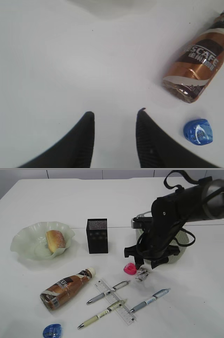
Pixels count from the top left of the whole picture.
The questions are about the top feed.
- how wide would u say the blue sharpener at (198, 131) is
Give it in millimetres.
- 43 mm
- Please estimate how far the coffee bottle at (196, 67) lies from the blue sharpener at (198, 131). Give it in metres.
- 0.105 m
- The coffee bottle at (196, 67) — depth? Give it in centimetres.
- 23.5 cm
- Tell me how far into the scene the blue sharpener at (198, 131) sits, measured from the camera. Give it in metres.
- 0.268 m
